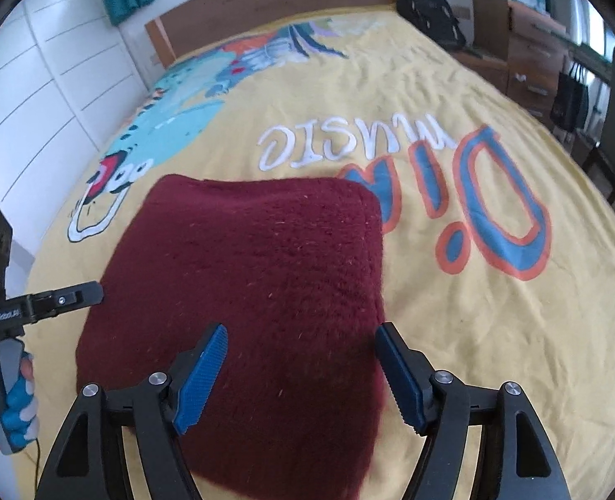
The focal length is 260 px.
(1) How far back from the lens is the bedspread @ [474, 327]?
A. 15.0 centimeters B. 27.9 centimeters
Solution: A
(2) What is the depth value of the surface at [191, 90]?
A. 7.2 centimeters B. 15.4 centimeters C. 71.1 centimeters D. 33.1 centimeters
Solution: C
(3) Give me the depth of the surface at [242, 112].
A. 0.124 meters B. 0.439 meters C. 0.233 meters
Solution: B
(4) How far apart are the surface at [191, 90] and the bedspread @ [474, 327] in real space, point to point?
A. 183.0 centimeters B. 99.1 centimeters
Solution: B
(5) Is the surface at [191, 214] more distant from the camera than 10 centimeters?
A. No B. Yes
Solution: B
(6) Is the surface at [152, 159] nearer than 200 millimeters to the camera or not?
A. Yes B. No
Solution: B
